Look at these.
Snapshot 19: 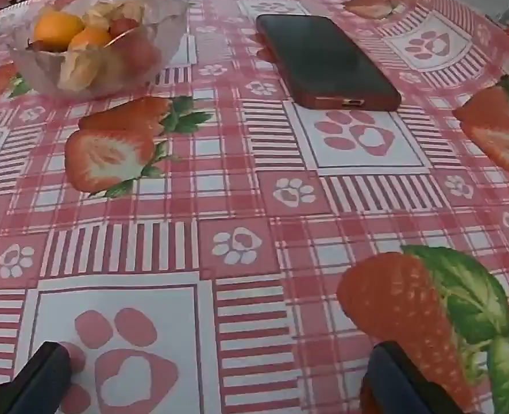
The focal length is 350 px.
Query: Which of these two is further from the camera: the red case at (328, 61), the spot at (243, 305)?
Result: red case at (328, 61)
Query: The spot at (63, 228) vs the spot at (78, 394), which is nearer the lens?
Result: spot at (78, 394)
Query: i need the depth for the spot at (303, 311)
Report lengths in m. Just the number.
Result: 0.121
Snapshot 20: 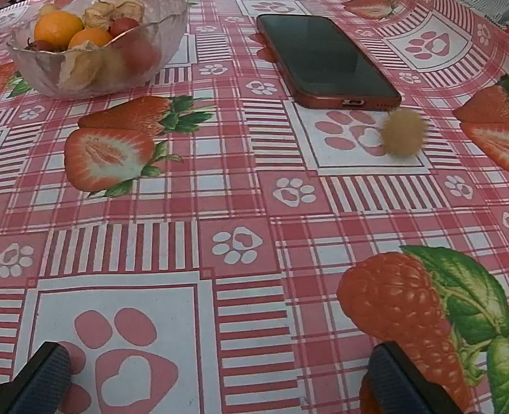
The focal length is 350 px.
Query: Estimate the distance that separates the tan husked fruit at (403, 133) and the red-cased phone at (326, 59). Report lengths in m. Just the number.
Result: 0.090
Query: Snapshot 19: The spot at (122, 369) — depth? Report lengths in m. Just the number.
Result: 0.106
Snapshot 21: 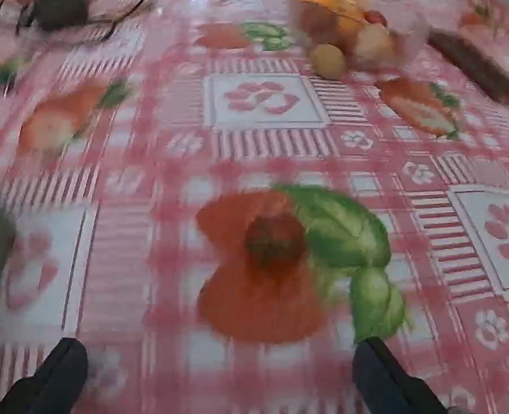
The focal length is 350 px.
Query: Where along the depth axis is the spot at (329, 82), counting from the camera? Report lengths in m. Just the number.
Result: 0.246
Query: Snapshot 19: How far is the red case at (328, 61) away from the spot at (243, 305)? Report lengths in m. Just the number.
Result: 0.181
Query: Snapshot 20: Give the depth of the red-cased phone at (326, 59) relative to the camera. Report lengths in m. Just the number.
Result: 0.241
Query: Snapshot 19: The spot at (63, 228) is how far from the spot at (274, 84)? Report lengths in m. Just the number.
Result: 0.155
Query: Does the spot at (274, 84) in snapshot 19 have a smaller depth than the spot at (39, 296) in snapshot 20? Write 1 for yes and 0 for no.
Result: 0
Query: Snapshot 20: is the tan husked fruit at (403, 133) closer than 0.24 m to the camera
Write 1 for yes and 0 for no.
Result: 1
